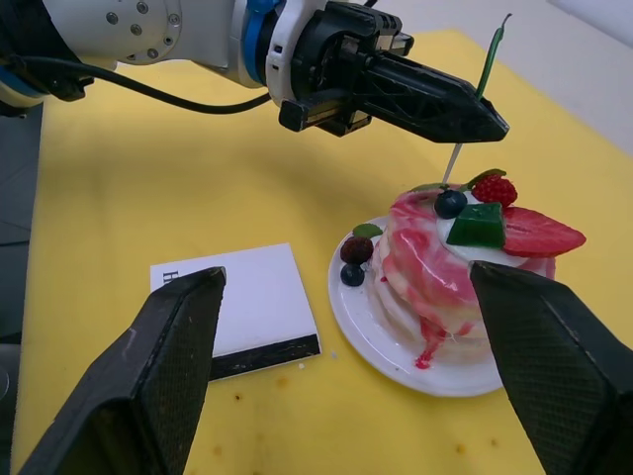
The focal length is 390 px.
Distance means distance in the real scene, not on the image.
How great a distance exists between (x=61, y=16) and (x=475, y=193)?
231 mm

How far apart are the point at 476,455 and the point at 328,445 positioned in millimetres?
70

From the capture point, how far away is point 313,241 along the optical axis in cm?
25.5

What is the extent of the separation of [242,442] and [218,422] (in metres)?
0.015

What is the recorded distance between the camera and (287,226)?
26.2cm

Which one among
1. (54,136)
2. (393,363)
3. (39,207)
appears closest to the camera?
(393,363)

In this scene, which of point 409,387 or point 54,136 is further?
point 54,136

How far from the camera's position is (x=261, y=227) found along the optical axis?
0.259 m

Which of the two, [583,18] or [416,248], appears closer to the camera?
[416,248]

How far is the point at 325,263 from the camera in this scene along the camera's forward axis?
24.5cm

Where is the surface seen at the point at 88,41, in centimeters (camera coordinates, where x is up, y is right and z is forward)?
(10.9, -12.5, 20.9)

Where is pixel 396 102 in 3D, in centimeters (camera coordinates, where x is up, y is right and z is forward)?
(6.7, 4.0, 18.8)

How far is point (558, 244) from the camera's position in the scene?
0.526 feet

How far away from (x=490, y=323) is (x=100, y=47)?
24.0 cm

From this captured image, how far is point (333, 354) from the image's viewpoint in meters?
0.206

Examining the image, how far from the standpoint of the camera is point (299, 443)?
0.176 meters

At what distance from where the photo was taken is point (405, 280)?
0.181 metres

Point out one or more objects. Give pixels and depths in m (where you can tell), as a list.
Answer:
- blueberry (450, 205): 0.173 m
- green candle (489, 64)
- raspberry (495, 191): 0.173 m
- cake (457, 261): 0.167 m
